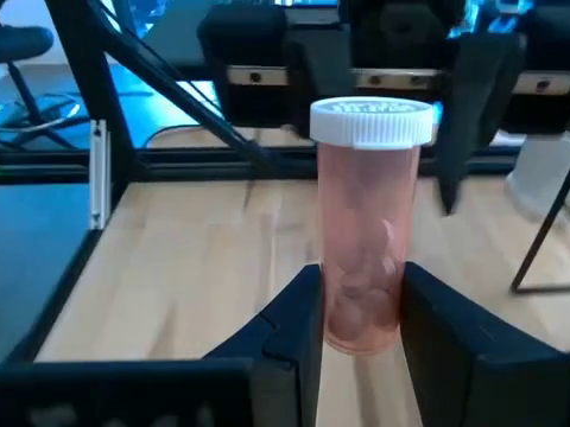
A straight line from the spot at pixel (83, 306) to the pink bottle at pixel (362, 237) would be 18 inches long.
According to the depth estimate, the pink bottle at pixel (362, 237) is 3 inches from the camera.
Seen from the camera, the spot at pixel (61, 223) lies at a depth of 23 inches.
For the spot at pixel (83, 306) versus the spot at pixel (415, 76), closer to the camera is the spot at pixel (415, 76).
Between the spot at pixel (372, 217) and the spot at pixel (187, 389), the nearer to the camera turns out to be the spot at pixel (187, 389).
